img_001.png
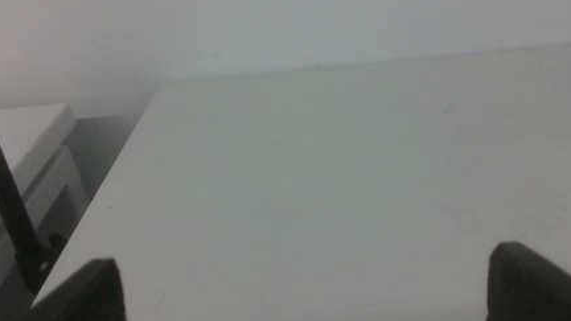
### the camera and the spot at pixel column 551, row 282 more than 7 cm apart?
yes

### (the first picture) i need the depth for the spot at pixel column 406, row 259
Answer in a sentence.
The depth of the spot at pixel column 406, row 259 is 35.8 cm.

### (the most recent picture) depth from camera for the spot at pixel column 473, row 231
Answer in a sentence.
The estimated depth of the spot at pixel column 473, row 231 from the camera is 37.2 cm.

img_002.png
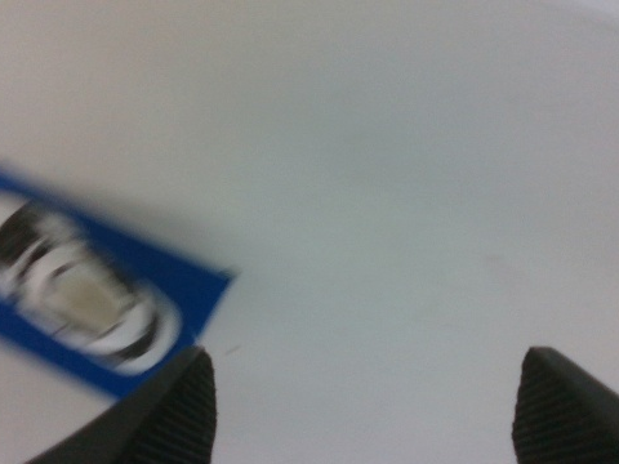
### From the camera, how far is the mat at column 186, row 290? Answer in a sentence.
From the lens, the mat at column 186, row 290 is about 40.2 cm away.

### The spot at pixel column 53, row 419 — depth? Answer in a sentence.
Seen from the camera, the spot at pixel column 53, row 419 lies at a depth of 37.0 cm.

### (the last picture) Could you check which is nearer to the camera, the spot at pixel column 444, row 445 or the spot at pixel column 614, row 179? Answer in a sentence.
Depth-wise, of the spot at pixel column 444, row 445 and the spot at pixel column 614, row 179, the nearer is the spot at pixel column 444, row 445.

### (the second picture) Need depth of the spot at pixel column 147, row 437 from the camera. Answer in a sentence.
The spot at pixel column 147, row 437 has a depth from the camera of 8.4 cm.

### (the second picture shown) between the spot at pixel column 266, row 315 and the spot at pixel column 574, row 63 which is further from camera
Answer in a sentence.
Of the spot at pixel column 266, row 315 and the spot at pixel column 574, row 63, the more distant from the viewpoint is the spot at pixel column 574, row 63.

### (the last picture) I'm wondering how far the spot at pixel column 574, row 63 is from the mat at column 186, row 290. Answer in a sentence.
A straight line from the mat at column 186, row 290 to the spot at pixel column 574, row 63 would be 35.1 cm long.

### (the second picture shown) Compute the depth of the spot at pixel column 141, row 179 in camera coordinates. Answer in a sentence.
The estimated depth of the spot at pixel column 141, row 179 from the camera is 43.7 cm.

